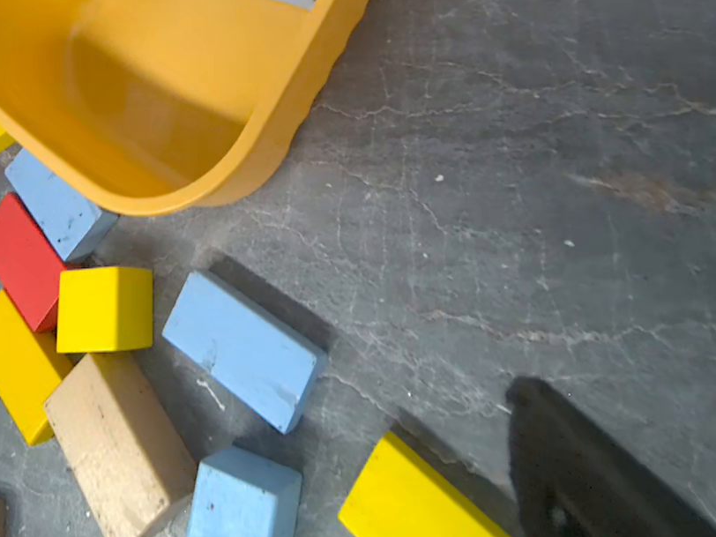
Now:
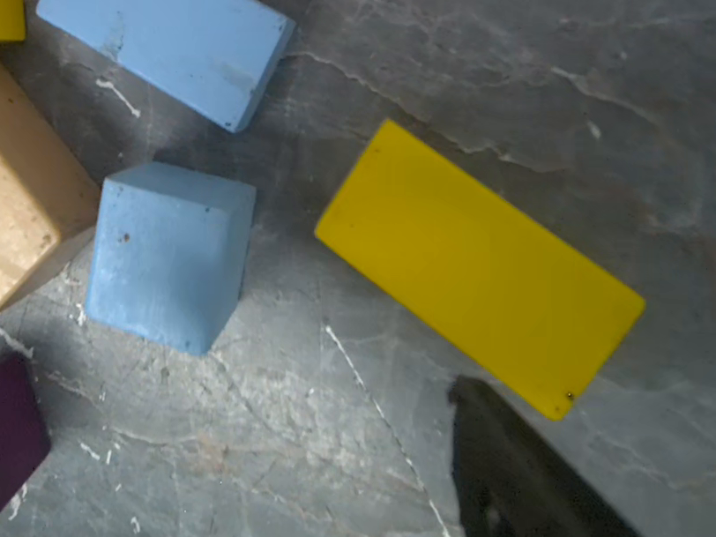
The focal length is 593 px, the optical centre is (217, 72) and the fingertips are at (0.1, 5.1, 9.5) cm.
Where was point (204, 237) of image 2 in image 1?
[263, 513]
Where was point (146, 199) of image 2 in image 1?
[226, 480]
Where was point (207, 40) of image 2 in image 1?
[268, 366]
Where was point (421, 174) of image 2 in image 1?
[414, 479]
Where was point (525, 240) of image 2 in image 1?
out of view
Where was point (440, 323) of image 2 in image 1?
out of view
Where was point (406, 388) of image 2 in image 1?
out of view
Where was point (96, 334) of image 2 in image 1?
out of view
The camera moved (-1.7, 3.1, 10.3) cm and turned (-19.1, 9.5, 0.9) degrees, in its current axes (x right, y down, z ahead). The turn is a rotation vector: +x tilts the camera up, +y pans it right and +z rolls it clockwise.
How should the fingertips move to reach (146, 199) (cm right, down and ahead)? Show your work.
Same point in image 1: (226, 480)
Lens distortion: small, but non-square pixels can throw off triangulation
Depth by eye ≈ 12.8 cm
Right of the camera = (x - centre x) × depth / focal length = (146 - 217) × 12.8 / 593 = -1.5 cm
Down from the camera = (y - centre y) × depth / focal length = (199 - 72) × 12.8 / 593 = 2.7 cm
Offset = (right, down, depth) - fingertips = (-1.5, 2.7, 12.8) - (0.1, 5.1, 9.5) = (-1.6, -2.4, 3.3) cm
Between the fingers? no
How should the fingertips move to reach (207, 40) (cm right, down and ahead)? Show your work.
Same point in image 1: (268, 366)
Lens distortion: small, but non-square pixels can throw off triangulation
Depth by eye ≈ 14.0 cm
Right of the camera = (x - centre x) × depth / focal length = (207 - 217) × 14.0 / 593 = -0.2 cm
Down from the camera = (y - centre y) × depth / focal length = (40 - 72) × 14.0 / 593 = -0.8 cm
Offset = (right, down, depth) - fingertips = (-0.2, -0.8, 14.0) - (0.1, 5.1, 9.5) = (-0.3, -5.9, 4.5) cm
Between the fingers? no
